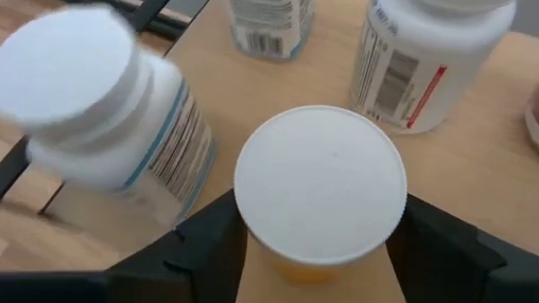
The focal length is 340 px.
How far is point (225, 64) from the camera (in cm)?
19.3
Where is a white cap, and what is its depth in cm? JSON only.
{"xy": [319, 196], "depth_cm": 8.8}
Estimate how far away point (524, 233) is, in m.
0.145
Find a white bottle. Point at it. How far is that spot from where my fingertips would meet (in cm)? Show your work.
Where the fingertips would meet: pixel (319, 199), depth ≈ 10.9 cm
White bottle: pixel (92, 116), depth ≈ 8.7 cm
Ahead = object depth - fingertip depth = 8.7 - 10.9 = -2.2 cm
Right of the fingertips ≈ -6.0 cm
Down from the fingertips ≈ -2.5 cm
Total distance = sqrt(ahead^2 + right^2 + down^2) = sqrt((-2.2)^2 + (-6.0)^2 + (-2.5)^2) = 6.9 cm
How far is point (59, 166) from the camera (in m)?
0.102
